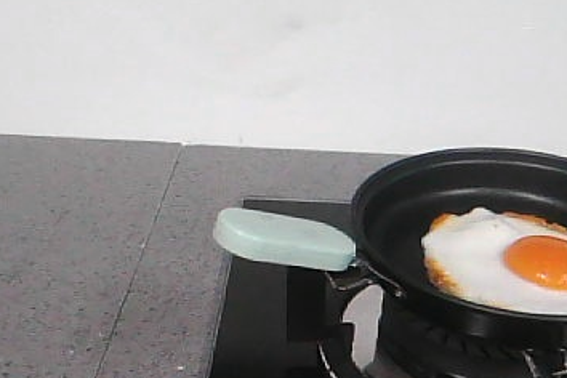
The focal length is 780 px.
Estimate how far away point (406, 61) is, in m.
0.62
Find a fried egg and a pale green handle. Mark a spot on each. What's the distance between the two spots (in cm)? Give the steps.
Fried egg: pixel (510, 261), depth ≈ 38.6 cm
Pale green handle: pixel (253, 234), depth ≈ 31.5 cm
Difference in the image plane ≈ 12.2 cm
Depth difference = 38.6 − 31.5 = 7.1 cm
Total distance = √(difference in the image plane² + depth difference²) = √(12.2² + 7.1²) = 14.1 cm
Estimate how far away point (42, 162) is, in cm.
63.3
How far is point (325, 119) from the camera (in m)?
0.66
